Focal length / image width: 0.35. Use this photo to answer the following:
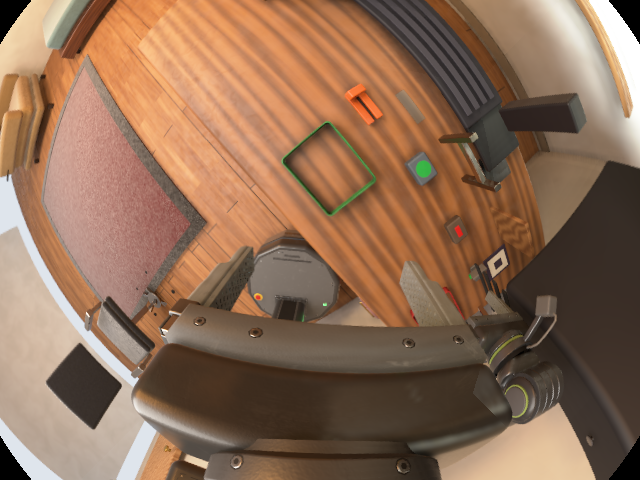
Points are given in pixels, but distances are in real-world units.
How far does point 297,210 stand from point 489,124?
504mm

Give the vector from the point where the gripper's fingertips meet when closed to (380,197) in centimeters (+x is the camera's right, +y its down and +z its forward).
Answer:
(12.7, -11.3, 31.8)

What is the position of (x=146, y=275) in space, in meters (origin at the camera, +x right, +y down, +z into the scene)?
(-1.481, 0.303, 1.519)

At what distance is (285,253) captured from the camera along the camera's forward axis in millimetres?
1103

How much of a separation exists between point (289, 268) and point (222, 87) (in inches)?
34.86

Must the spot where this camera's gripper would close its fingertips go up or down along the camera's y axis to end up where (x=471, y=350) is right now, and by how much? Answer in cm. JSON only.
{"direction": "down", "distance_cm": 2.0}

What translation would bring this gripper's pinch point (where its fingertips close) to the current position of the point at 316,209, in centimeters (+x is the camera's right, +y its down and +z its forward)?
(-1.4, -8.7, 33.5)

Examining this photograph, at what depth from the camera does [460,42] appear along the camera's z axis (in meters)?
0.296

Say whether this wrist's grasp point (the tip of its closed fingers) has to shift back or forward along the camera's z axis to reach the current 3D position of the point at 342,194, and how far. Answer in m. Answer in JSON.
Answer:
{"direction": "forward", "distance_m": 0.320}

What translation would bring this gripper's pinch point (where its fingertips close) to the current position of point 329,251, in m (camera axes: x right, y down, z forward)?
(0.016, 0.008, 0.371)

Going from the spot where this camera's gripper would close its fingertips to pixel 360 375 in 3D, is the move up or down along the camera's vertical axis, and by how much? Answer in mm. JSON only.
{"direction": "down", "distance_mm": 19}

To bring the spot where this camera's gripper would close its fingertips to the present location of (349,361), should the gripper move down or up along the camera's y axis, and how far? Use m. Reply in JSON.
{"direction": "down", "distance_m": 0.016}

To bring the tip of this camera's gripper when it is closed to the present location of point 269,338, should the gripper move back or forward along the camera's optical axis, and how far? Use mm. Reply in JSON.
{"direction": "back", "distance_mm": 98}

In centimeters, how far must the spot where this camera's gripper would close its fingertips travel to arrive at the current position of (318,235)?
35.9

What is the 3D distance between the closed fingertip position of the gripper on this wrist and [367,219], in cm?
35.9

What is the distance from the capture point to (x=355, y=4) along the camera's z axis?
30.8 centimetres

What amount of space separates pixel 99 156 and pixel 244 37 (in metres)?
1.850

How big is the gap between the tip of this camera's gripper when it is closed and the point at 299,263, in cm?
96.8

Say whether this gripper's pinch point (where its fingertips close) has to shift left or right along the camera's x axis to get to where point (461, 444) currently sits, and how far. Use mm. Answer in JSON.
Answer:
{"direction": "right", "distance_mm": 29}

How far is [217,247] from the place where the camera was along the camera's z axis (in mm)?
1400
